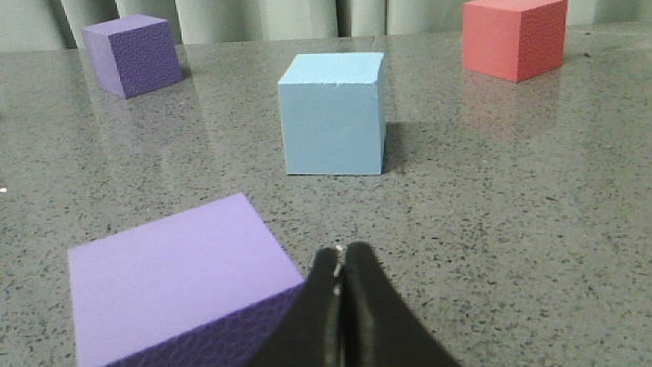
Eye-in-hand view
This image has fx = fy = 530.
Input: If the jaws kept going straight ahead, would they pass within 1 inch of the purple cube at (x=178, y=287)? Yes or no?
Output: No
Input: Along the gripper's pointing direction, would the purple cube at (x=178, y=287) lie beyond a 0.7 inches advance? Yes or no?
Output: Yes
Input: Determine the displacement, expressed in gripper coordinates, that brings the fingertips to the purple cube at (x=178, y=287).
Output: 2.0 inches to the left, then 1.0 inches down, then 1.3 inches forward
